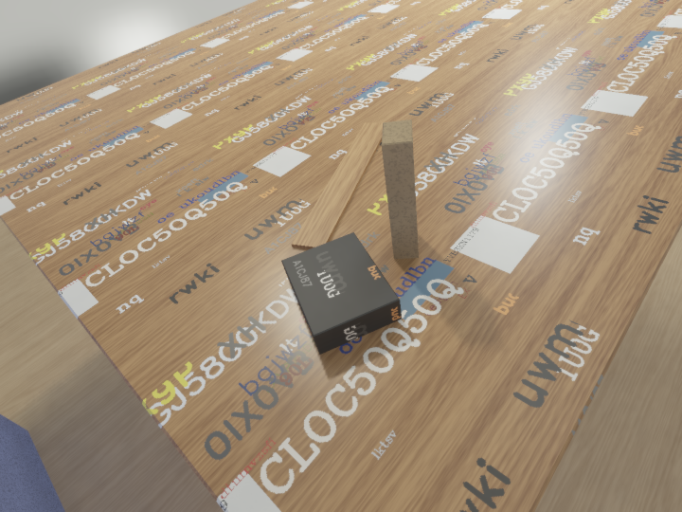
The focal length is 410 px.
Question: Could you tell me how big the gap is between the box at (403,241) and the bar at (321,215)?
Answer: Roughly 58 mm.

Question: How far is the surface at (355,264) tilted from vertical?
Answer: Roughly 90°.

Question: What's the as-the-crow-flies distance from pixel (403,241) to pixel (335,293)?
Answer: Roughly 76 mm.

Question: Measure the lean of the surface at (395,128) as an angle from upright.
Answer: Roughly 90°.

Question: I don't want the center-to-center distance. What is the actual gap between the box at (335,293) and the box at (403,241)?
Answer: Roughly 23 mm.

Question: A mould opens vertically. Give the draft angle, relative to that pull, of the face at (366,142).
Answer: Roughly 90°.

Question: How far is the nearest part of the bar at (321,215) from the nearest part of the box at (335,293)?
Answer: Roughly 17 mm.

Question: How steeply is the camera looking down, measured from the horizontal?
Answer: Roughly 43°.

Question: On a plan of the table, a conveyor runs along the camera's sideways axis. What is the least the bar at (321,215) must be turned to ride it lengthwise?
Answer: Roughly 70°.

